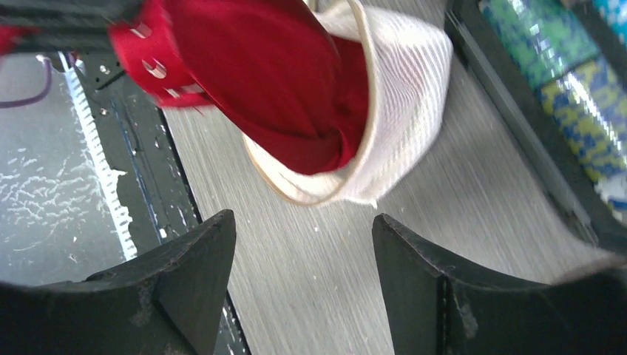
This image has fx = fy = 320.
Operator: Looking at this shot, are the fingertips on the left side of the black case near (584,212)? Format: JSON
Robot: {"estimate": true}
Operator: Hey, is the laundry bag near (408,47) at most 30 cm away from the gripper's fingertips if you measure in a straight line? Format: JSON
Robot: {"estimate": true}
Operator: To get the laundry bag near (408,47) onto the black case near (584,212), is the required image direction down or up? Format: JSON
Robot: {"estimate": "down"}
